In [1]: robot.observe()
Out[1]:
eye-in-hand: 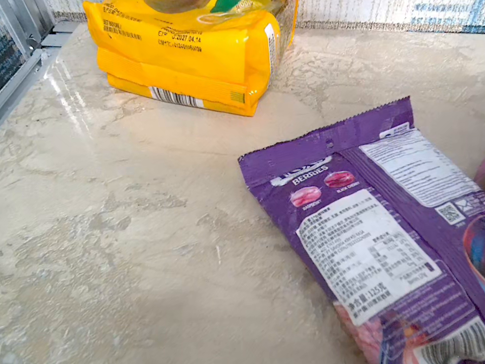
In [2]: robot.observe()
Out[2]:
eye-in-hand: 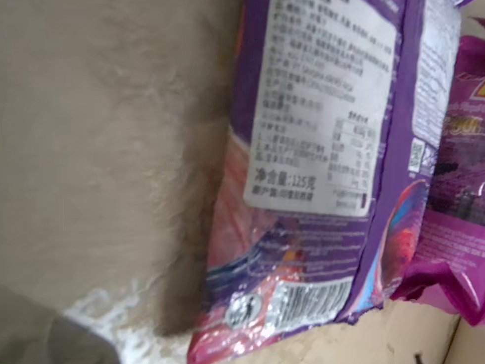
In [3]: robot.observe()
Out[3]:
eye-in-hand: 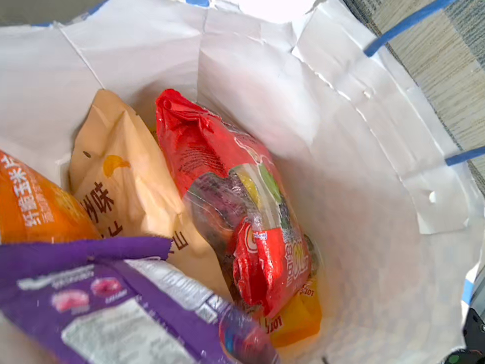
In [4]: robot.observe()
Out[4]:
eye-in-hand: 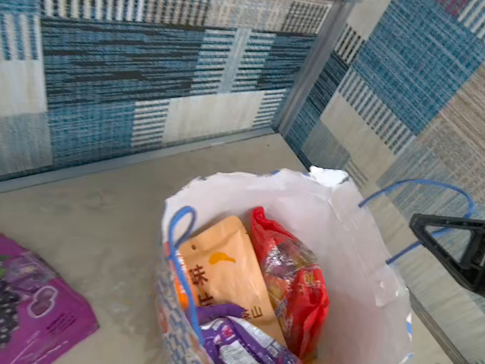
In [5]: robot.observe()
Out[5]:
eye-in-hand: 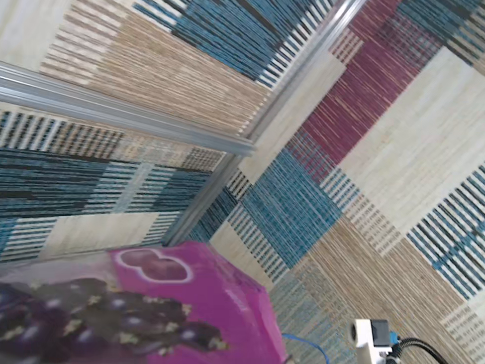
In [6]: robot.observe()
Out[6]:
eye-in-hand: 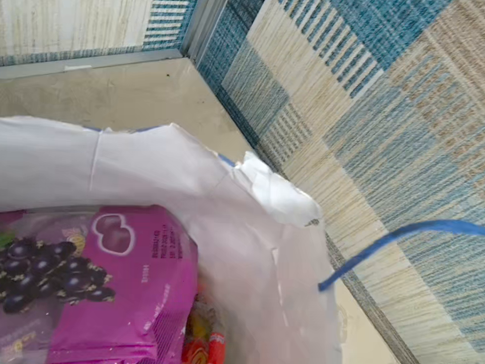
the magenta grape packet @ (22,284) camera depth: 18.6 cm
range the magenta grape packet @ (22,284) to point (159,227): 7.9 cm
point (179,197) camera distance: 23.9 cm
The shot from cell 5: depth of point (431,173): 63.6 cm
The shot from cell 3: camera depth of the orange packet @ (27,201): 21.5 cm
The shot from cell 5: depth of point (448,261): 61.3 cm
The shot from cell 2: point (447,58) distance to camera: 13.3 cm
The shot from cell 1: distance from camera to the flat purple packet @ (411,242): 16.0 cm
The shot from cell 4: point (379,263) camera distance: 38.0 cm
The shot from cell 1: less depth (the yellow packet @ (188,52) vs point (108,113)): the yellow packet @ (188,52)
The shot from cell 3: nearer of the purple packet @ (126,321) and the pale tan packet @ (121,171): the purple packet
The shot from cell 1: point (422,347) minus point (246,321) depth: -4.2 cm
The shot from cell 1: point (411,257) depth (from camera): 15.4 cm
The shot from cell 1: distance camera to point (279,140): 25.9 cm
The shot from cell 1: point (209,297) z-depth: 18.2 cm
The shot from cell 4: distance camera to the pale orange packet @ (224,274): 44.4 cm
